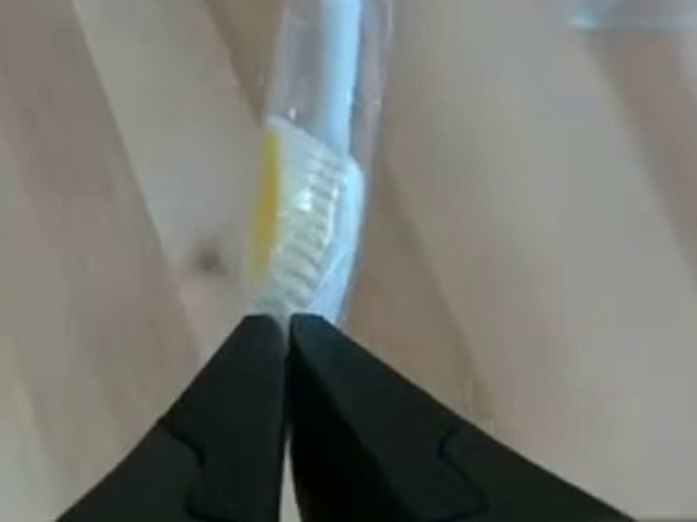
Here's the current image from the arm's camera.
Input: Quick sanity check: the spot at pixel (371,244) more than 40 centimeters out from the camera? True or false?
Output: False.
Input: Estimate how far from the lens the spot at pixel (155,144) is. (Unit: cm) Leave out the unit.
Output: 20.0
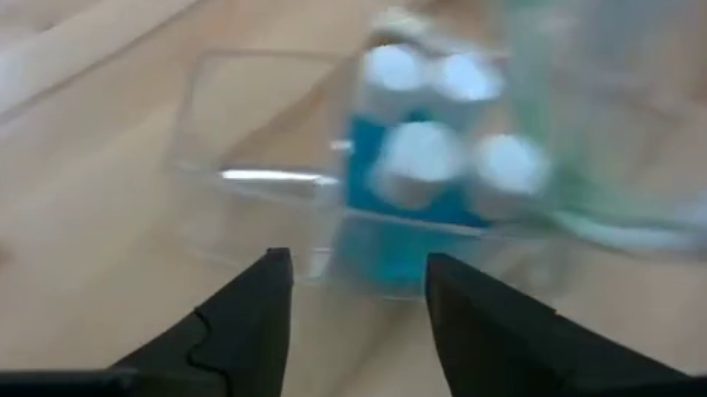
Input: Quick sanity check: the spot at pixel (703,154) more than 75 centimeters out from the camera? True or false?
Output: False.
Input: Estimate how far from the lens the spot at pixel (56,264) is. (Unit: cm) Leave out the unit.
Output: 20.7
